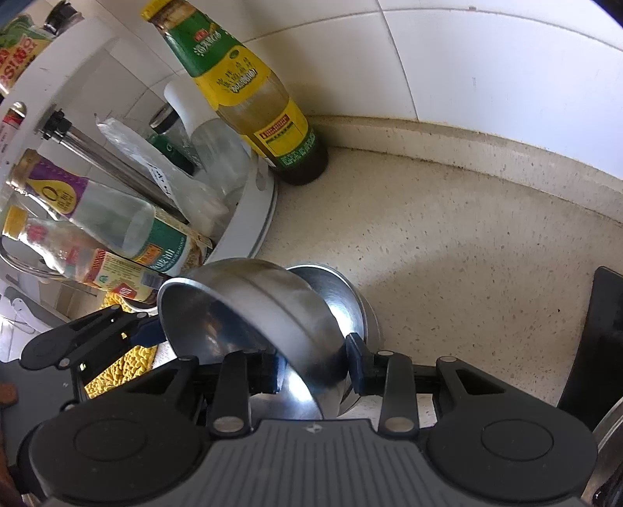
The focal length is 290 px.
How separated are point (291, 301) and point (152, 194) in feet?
1.021

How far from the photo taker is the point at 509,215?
0.221 metres

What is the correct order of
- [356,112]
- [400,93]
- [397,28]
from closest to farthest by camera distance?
[397,28], [400,93], [356,112]

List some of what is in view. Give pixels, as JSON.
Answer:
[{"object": "yellow cloth", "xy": [121, 367]}, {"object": "black stand", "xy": [592, 343]}]

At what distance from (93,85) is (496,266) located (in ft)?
2.015

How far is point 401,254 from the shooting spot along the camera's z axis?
0.847 ft

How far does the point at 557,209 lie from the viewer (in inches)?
7.79

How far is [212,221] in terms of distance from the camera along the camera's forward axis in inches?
12.45

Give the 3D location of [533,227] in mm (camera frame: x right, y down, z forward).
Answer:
(199, -39, 207)

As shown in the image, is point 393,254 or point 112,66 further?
point 112,66

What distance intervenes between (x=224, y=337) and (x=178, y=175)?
18.6 cm

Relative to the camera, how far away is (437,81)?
0.624ft

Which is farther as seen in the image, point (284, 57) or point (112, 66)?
point (112, 66)

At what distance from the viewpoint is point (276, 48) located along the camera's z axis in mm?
227

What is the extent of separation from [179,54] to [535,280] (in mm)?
354

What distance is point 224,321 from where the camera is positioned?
6.53 inches

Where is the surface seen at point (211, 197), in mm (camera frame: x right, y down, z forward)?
(-112, -81, 305)

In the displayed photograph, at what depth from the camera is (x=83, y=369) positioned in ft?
0.382
